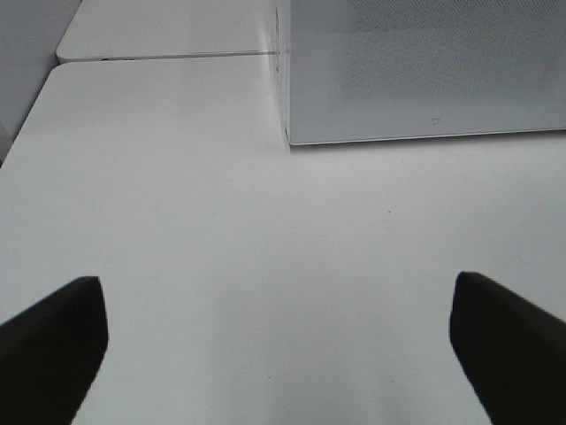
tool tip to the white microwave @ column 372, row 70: 37.9 cm
